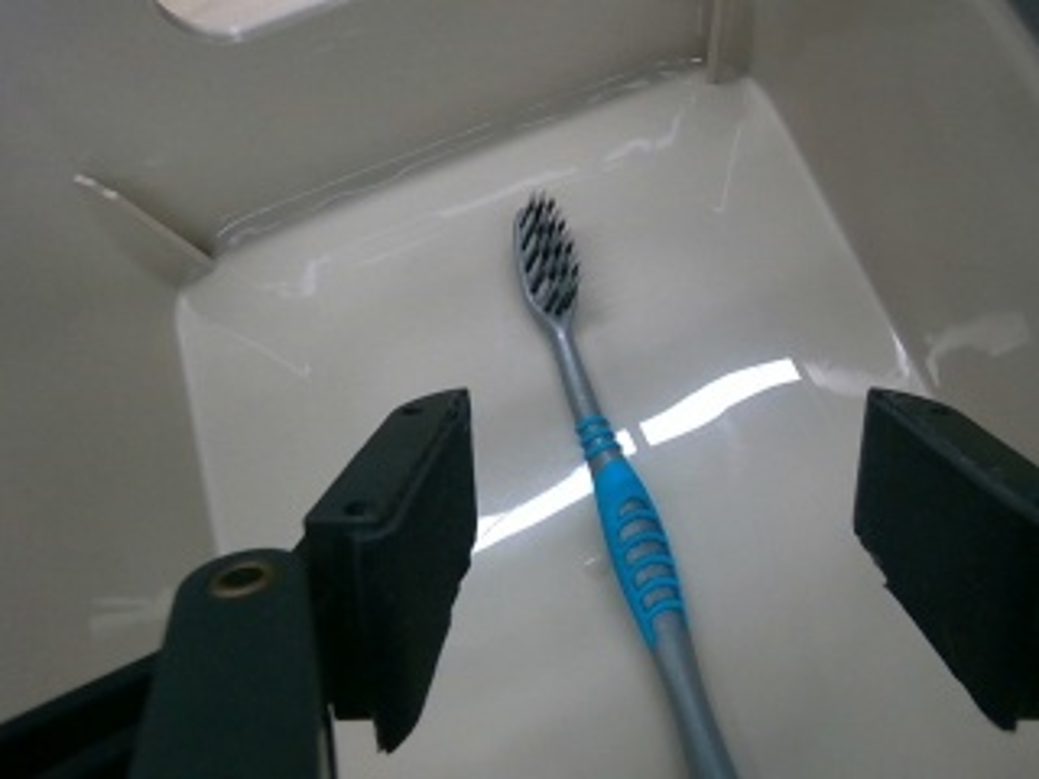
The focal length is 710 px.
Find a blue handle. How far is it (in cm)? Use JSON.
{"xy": [638, 540], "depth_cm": 14.7}
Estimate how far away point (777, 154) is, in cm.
18.6
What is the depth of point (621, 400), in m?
0.17
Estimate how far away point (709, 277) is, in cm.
17.7
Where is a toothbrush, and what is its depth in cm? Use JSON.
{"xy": [547, 251], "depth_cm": 16.7}
